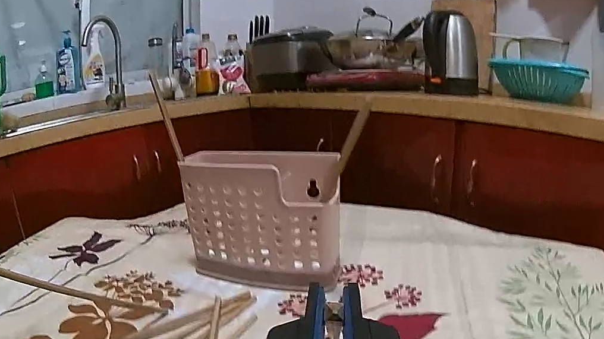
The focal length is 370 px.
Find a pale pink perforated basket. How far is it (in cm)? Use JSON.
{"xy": [259, 227], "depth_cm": 39.4}
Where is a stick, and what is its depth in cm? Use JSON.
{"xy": [200, 315], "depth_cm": 35.9}
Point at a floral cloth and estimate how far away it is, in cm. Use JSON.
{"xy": [549, 318], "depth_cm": 32.7}
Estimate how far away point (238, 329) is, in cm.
34.1
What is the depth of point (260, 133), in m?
1.174
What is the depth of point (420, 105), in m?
0.747
